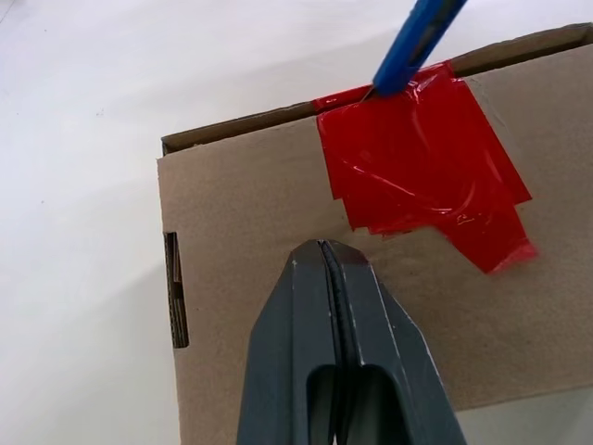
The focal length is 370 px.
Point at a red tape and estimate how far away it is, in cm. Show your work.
Location: (422, 167)
Endpoints: (348, 218), (504, 151)
Apparent span = √((504 − 348)² + (218 − 151)²) = 170 px
Real span ≈ 4.9 cm
Depth = focal length × real span ÷ apparent span = 370 × 4.9 ÷ 170 = 10.7 cm
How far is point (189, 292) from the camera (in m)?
0.103
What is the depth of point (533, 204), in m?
0.098
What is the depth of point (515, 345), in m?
0.087
